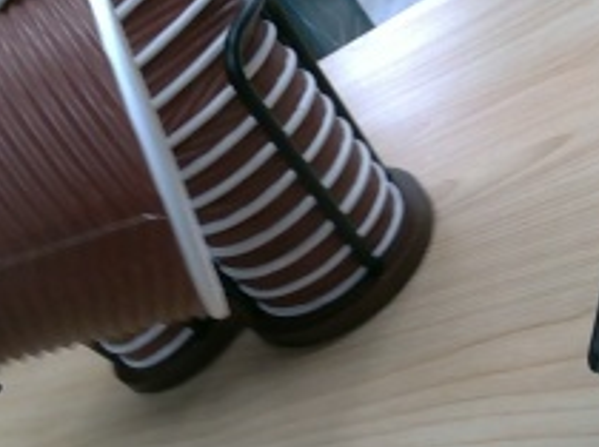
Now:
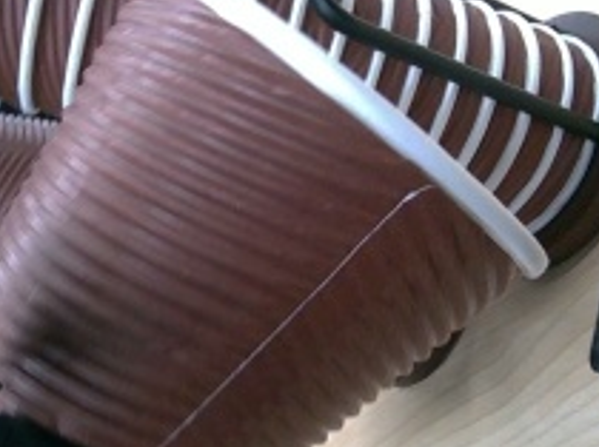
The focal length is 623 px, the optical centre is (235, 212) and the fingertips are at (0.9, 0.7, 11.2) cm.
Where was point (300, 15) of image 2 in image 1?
[210, 58]
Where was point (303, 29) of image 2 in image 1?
[204, 71]
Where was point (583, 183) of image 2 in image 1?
[344, 295]
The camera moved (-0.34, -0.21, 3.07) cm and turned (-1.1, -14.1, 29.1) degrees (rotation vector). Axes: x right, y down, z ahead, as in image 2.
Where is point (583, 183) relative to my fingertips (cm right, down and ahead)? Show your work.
Same point in image 1: (344, 295)
Lens distortion: small
Without the rotation = (344, 295) rotated by (1.1, 14.1, -29.1) degrees = (532, 181)
Disparity in x = 532 - 583 = -51 px
Pixels from centre = 532 - 235 = 297 px
Depth = (focal length * move right - pixels from centre * move ahead) / disparity = (623 * (-0.34) - 297 * 3.07) / (-51) = (-211.82 - 911.79) / (-51) = -1123.61 / (-51) = 22.0 cm
Right of the camera = (x - centre x) * depth / focal length = (583 - 235) * 22.0 / 623 = 12.3 cm
Down from the camera = (y - centre y) * depth / focal length = (183 - 212) * 22.0 / 623 = -1.0 cm
Offset = (right, down, depth) - fingertips = (12.3, -1.0, 22.0) - (0.9, 0.7, 11.2) = (11.4, -1.7, 10.8) cm
Is that point where the fingertips would close? no
